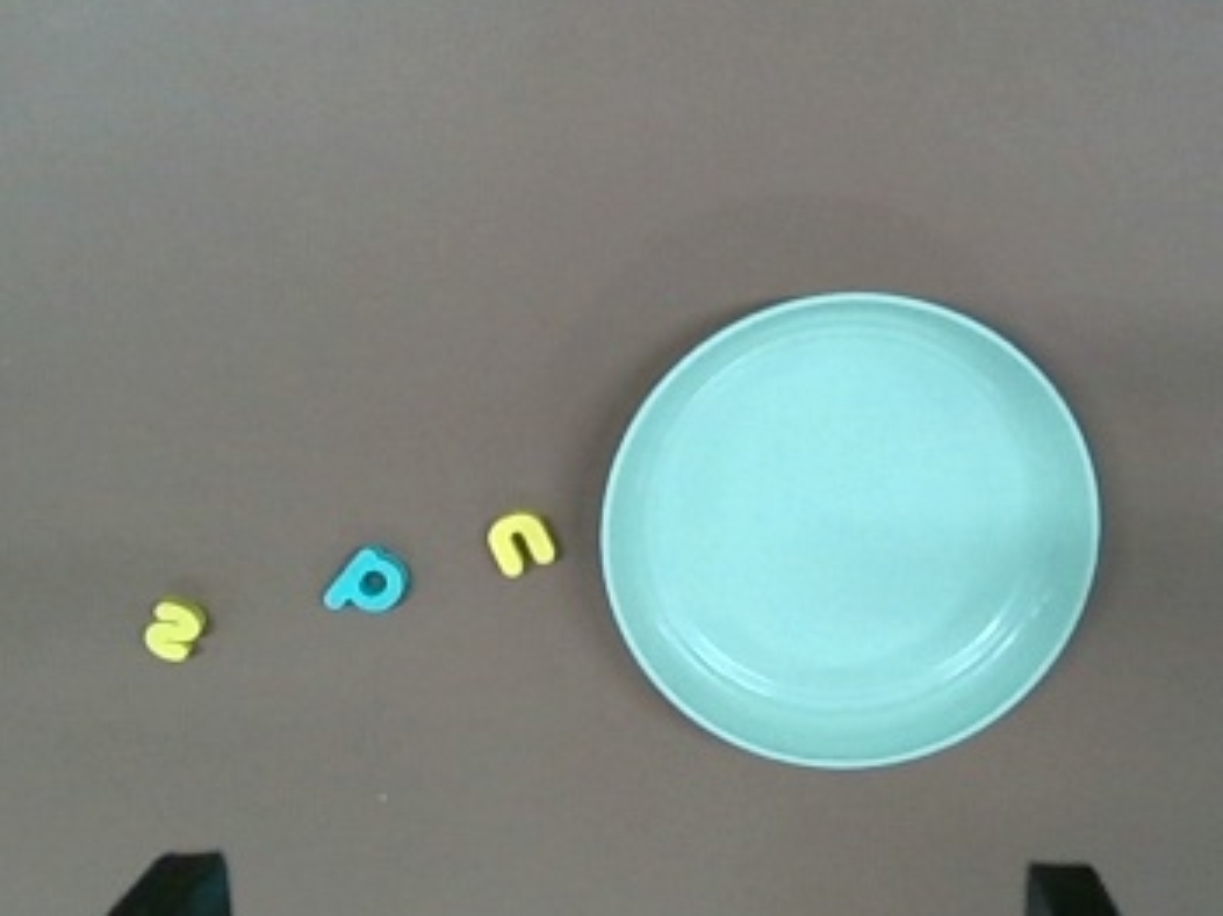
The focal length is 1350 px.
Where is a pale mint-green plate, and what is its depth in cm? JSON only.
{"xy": [848, 499], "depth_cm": 55.3}
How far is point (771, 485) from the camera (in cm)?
55.1
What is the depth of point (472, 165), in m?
0.522
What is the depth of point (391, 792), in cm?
58.3
